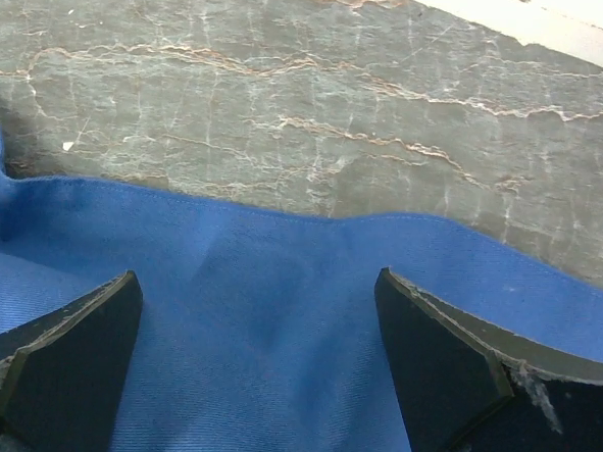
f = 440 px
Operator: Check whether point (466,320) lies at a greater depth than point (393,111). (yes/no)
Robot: no
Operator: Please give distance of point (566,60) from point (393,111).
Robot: 7.9 centimetres
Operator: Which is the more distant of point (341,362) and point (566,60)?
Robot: point (566,60)
